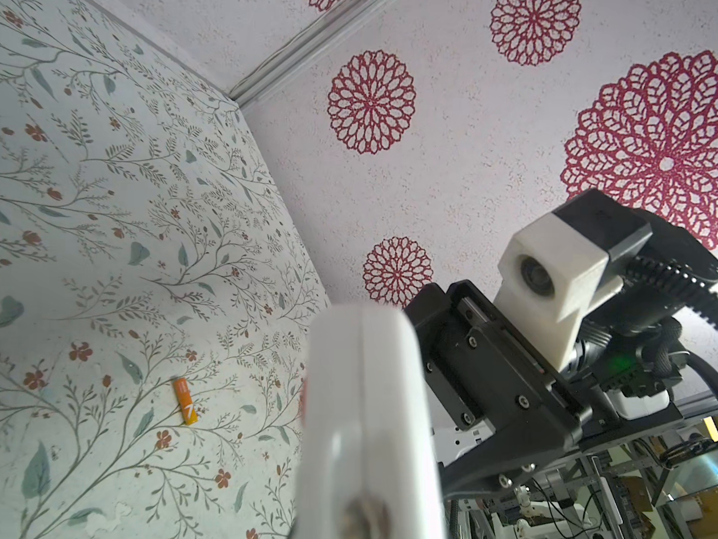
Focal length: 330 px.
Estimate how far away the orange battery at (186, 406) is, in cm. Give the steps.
Actual size ~ 4.3 cm
Endpoints: (178, 378), (192, 423)
Apparent size = sqrt((192 - 178)**2 + (423 - 378)**2) = 47 px
Depth = focal length * actual size / apparent size = 330 * 4.3 / 47 = 30.2 cm
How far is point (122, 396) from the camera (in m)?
0.28
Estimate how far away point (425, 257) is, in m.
0.79
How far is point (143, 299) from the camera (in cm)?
33.8
